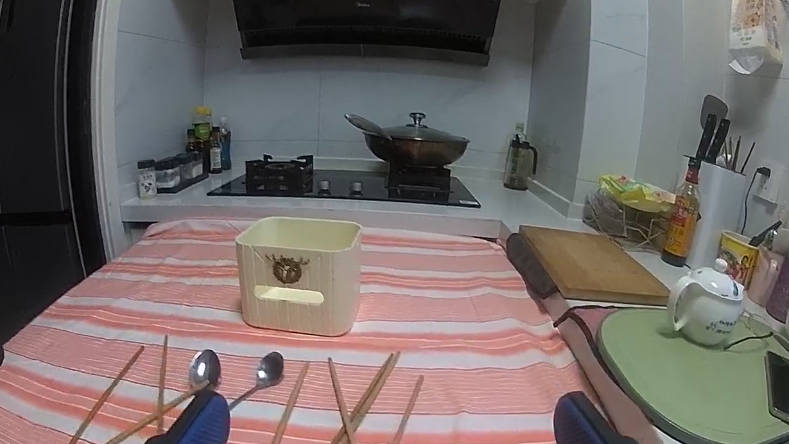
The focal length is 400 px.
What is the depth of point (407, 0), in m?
1.047
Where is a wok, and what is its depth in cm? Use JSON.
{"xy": [415, 146], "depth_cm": 104.1}
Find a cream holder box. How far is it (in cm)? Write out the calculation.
Pixel: (301, 281)
Endpoints: (238, 271), (359, 280)
Size in pixels = sqrt((359 - 238)^2 + (280 - 271)^2) = 121 px
Actual size: about 16.6 cm
Distance from the camera = focal length * actual size / size in pixels = 400 * 16.6 / 121 = 54.9 cm
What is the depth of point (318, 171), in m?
1.365
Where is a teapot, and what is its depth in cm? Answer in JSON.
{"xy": [707, 303], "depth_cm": 37.5}
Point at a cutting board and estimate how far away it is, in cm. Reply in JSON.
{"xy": [589, 261], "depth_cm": 63.9}
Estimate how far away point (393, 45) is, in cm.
120.5
